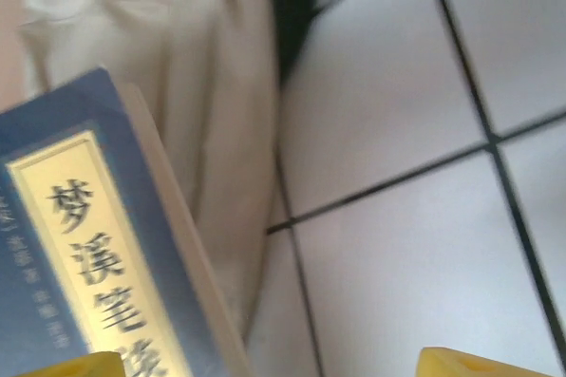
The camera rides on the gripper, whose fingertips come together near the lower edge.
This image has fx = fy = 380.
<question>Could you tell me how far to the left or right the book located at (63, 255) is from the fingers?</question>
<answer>Left by 6.6 cm.</answer>
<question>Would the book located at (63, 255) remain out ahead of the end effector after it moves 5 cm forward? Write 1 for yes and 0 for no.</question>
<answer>0</answer>
